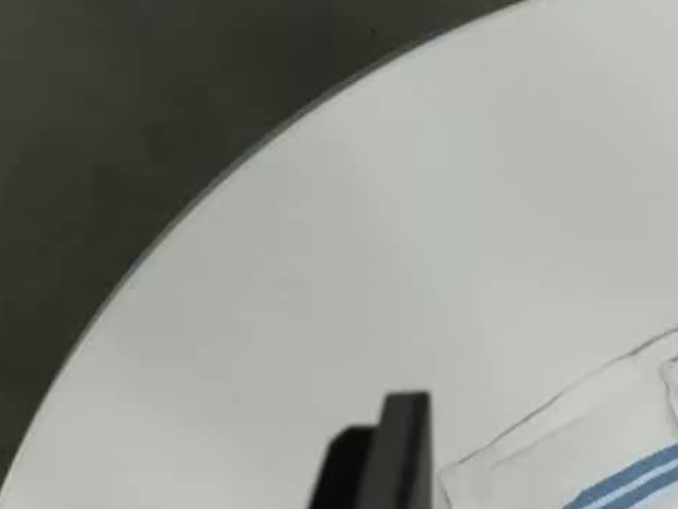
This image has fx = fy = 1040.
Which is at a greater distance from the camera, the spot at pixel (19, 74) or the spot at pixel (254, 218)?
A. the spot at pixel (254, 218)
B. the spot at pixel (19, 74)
B
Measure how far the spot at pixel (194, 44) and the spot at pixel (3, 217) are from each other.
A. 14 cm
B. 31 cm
B
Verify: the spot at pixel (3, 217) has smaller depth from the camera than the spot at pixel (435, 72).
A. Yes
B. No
B
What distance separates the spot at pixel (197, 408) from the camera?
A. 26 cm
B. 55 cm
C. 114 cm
B
